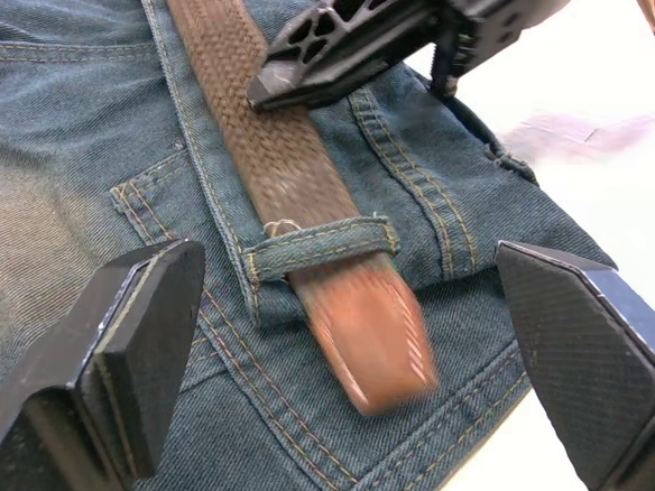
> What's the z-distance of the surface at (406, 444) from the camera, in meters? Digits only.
0.14
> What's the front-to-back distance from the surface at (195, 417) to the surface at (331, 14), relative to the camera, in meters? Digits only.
0.03
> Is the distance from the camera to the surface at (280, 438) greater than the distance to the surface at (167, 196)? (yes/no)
No
